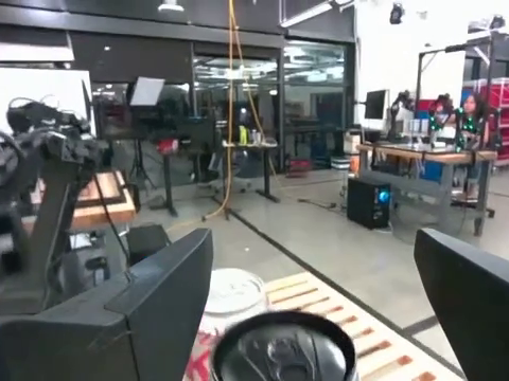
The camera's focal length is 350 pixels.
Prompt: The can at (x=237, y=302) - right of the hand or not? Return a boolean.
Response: False

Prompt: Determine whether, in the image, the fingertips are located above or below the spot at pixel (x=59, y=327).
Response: Above.

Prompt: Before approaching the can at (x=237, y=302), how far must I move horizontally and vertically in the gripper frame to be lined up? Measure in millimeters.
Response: 45 mm left; 92 mm down.

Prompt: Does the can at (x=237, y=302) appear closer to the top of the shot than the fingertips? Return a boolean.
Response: False.

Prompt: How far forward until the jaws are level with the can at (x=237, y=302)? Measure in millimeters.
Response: 87 mm.

